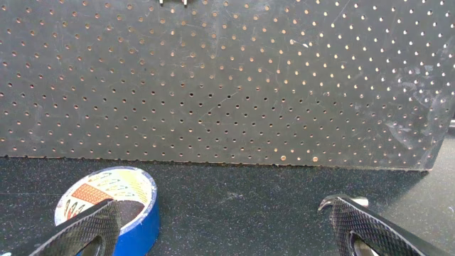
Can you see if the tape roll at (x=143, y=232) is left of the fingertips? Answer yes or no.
Yes.
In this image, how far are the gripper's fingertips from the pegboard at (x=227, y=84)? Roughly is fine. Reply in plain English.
From the fingertips, the distance to the pegboard at (x=227, y=84) comes to 23 cm.
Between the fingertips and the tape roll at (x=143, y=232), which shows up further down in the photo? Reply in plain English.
The tape roll at (x=143, y=232) is further down in the photo.
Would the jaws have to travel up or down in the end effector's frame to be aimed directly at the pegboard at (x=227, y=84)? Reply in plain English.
To aim directly at the pegboard at (x=227, y=84), the end effector must shift, in its own frame, down.
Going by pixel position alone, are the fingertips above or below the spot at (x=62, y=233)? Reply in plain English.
In the shot, the fingertips are above the spot at (x=62, y=233).
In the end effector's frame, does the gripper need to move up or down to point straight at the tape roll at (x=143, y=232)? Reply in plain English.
To aim directly at the tape roll at (x=143, y=232), the end effector must shift, in its own frame, down.
